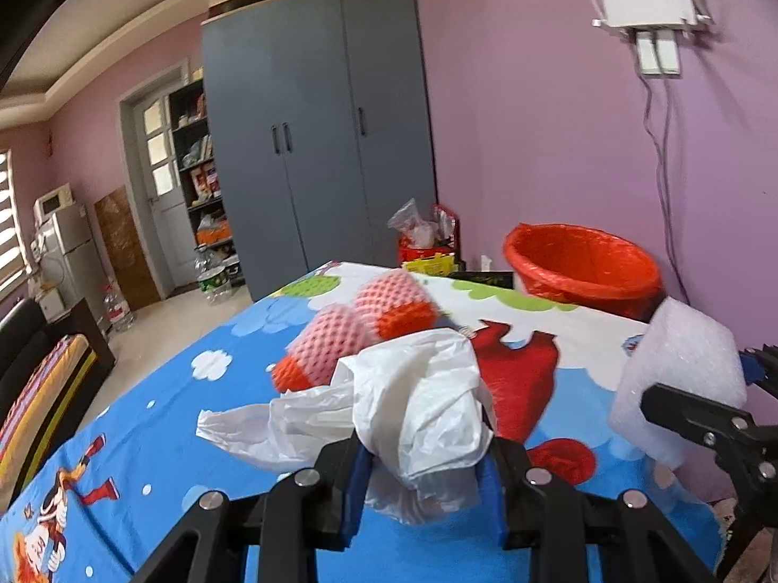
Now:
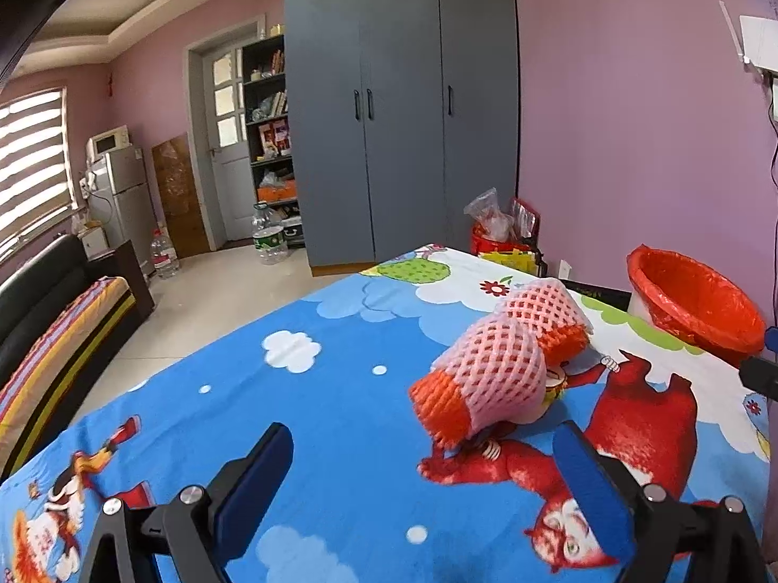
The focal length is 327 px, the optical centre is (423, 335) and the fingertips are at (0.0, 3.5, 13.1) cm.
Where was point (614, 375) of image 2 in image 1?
[470, 341]
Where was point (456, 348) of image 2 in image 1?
[298, 335]
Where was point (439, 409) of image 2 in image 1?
[286, 380]
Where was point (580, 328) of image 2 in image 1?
[419, 305]
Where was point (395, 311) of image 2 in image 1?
[289, 321]
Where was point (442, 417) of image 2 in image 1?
[290, 385]
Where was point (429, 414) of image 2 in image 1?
[279, 384]
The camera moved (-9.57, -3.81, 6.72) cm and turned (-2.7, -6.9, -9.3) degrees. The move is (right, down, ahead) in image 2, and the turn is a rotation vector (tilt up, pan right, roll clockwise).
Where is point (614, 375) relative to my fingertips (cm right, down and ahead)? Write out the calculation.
Match in image 1: (470, 341)
Lens distortion: too large to triangulate
Estimated depth ≈ 28.1 cm
Right of the camera ≈ 18.9 cm
Down from the camera ≈ 3.9 cm
From the fingertips = (right, down, depth) - fingertips = (18.9, 3.9, 28.1) - (0.0, 3.5, 13.1) = (18.9, 0.4, 15.0) cm
Between the fingers? no
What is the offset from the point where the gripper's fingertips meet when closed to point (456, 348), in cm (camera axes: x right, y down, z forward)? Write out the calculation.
Match in image 1: (298, 335)
Lens distortion: small
With the camera's turn undone = (298, 335) rotated by (2.7, 6.9, 9.3) degrees = (344, 304)
Disparity in x = 344 - 456 = -112 px
Pixels from centre = 344 - 423 = -79 px
Depth = (focal length · move right - pixels from centre · move ahead) / disparity = (327 · (-9.57) - (-79) · 6.72) / (-112) = (-3129.39 - (-530.88)) / (-112) = -2598.51 / (-112) = 23.2 cm
Right of the camera = (x - centre x) · depth / focal length = (456 - 423) · 23.2 / 327 = 2.3 cm
Down from the camera = (y - centre y) · depth / focal length = (348 - 335) · 23.2 / 327 = 0.9 cm
From the fingertips = (right, down, depth) - fingertips = (2.3, 0.9, 23.2) - (0.0, 3.5, 13.1) = (2.3, -2.6, 10.1) cm
Between the fingers? no
